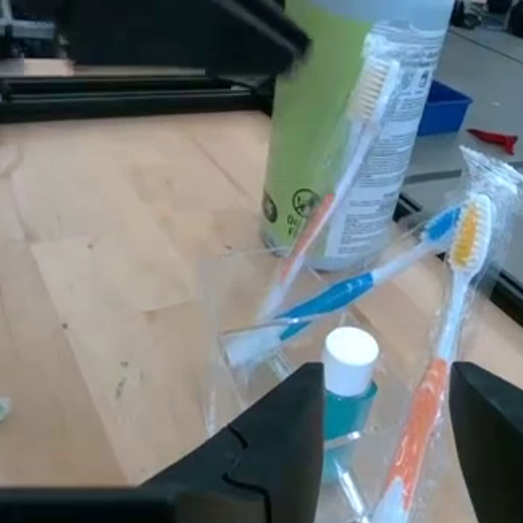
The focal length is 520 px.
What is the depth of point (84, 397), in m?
0.28
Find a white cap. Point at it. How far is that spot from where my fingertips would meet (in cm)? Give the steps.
Where the fingertips would meet: at (387, 382), depth ≈ 10.9 cm
White cap: at (351, 346), depth ≈ 21.6 cm
Ahead = object depth − fingertip depth = 21.6 − 10.9 = 10.7 cm
Right of the fingertips ≈ -0.5 cm
Down from the fingertips ≈ 0.3 cm
Distance = √(ahead² + right² + down²) = √(10.7² + (-0.5)² + 0.3²) = 10.7 cm
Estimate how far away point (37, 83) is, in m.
0.55
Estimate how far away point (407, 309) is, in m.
0.40
